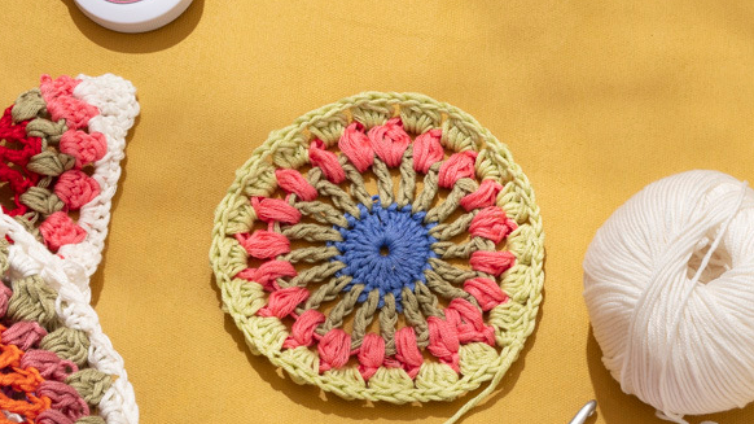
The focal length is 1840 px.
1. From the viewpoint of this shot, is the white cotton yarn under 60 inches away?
Yes
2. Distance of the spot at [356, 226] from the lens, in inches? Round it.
27 inches
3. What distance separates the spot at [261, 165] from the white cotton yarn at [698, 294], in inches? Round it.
7 inches
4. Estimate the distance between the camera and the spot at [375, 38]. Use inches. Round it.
28 inches
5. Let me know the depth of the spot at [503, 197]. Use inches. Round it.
27 inches
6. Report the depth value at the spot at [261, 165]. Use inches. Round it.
27 inches
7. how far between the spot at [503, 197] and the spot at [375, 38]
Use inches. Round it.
3 inches
